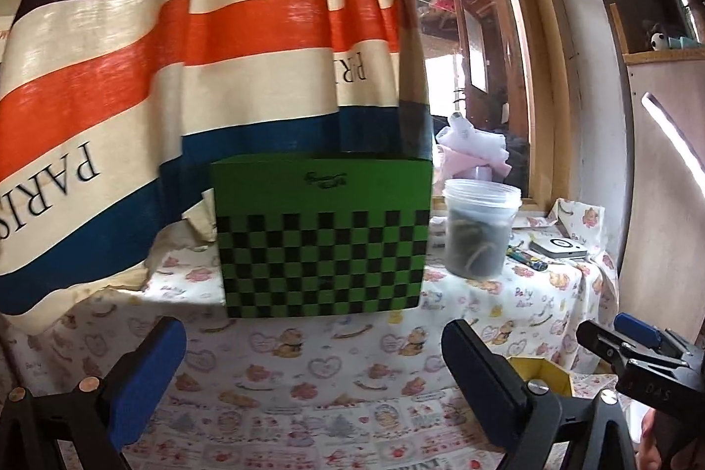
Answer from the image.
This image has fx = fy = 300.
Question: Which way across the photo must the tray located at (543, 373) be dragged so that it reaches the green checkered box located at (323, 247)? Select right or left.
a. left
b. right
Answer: a

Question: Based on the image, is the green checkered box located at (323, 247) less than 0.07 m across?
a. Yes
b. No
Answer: b

